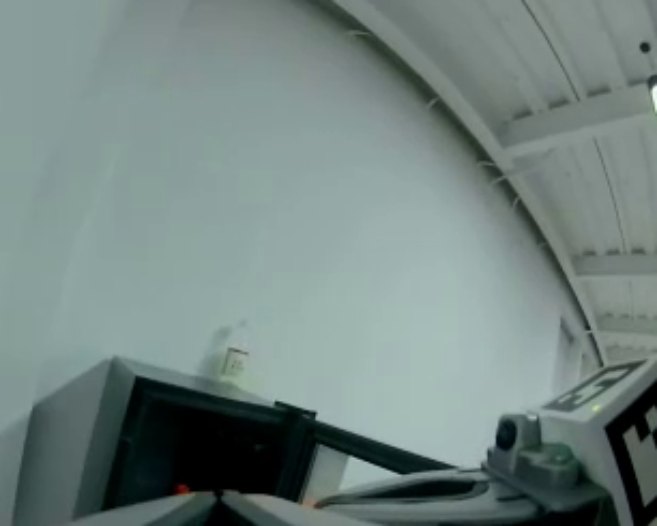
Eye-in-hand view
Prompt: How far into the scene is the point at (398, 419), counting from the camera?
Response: Roughly 1.431m from the viewpoint.

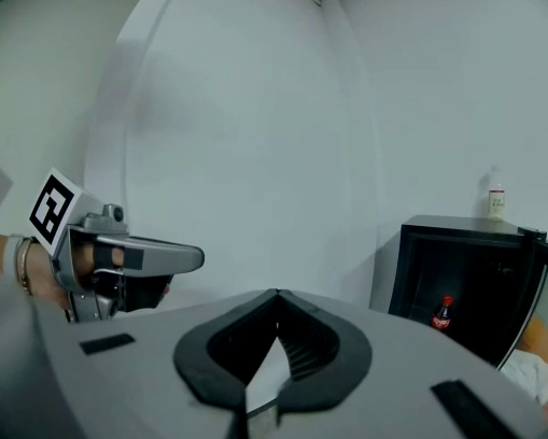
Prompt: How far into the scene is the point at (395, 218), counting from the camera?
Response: Roughly 0.681m from the viewpoint.

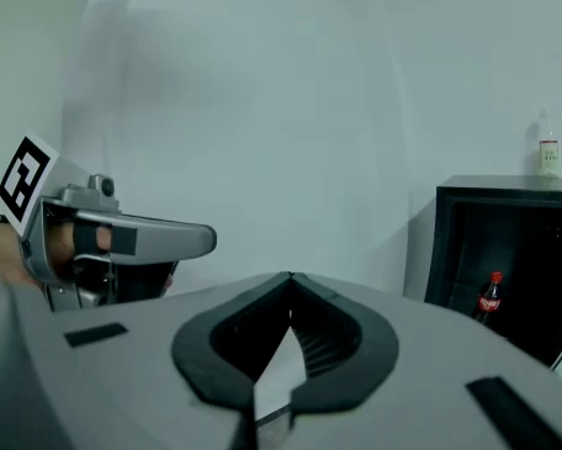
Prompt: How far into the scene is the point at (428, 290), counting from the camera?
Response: Roughly 0.419m from the viewpoint.

